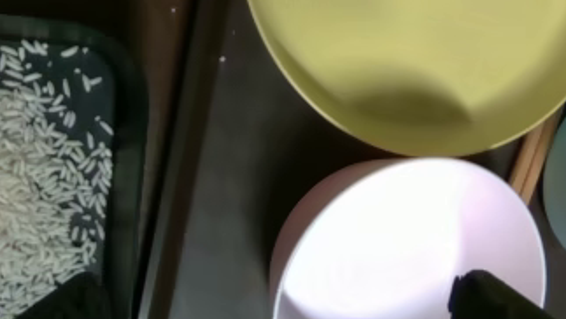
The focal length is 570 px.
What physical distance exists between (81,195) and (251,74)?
0.08 m

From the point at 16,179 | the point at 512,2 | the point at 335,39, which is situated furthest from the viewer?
the point at 512,2

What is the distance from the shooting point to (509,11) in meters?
0.26

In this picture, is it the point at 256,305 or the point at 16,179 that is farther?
the point at 256,305

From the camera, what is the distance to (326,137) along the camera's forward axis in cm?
25.2

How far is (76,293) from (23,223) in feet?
0.50

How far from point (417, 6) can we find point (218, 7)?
0.298ft

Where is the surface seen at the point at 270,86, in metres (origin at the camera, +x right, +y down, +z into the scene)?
(-0.005, -0.031, 0.240)

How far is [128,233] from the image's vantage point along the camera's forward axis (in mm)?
233

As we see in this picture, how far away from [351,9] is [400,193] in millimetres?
87

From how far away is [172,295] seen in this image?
0.25m

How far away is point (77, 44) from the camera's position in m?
0.21

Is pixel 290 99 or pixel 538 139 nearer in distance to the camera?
pixel 290 99

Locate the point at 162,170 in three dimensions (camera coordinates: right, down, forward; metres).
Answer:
(-0.050, 0.004, 0.234)

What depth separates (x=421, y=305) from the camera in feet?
0.93

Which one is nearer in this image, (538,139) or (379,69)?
(379,69)

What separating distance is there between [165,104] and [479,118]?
14.4cm

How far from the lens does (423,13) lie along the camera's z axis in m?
0.25

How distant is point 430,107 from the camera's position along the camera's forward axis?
0.26 meters

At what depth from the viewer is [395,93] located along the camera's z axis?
257 millimetres

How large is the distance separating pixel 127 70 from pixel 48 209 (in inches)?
2.44

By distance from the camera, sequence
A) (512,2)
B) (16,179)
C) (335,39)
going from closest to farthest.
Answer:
(16,179) → (335,39) → (512,2)

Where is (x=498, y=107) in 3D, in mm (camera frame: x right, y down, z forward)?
(101, -25, 266)
